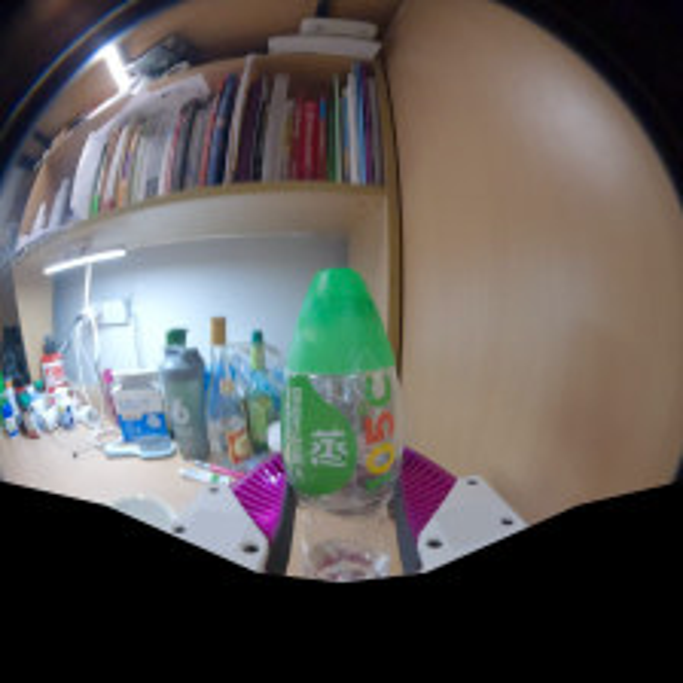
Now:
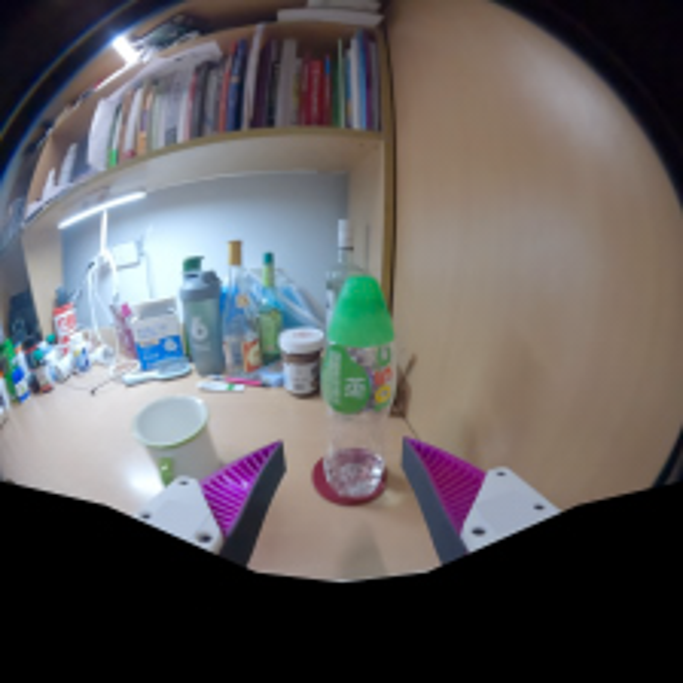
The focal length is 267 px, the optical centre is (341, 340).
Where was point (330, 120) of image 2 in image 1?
[325, 173]
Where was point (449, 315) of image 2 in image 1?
[474, 419]
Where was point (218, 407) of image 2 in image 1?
[201, 501]
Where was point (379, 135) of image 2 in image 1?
[381, 190]
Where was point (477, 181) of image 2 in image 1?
[512, 244]
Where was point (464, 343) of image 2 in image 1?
[493, 454]
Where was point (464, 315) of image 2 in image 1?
[495, 421]
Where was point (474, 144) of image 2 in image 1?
[504, 193]
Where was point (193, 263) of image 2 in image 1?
[177, 336]
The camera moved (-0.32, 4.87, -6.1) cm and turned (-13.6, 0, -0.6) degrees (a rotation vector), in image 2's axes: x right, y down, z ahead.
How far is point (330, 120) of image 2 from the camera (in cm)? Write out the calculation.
Match in image 1: (325, 173)
Lens distortion: too large to triangulate
Depth ≈ 36.1 cm
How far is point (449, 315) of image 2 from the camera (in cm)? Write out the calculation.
Match in image 1: (474, 419)
Lens distortion: too large to triangulate
Depth ≈ 28.7 cm
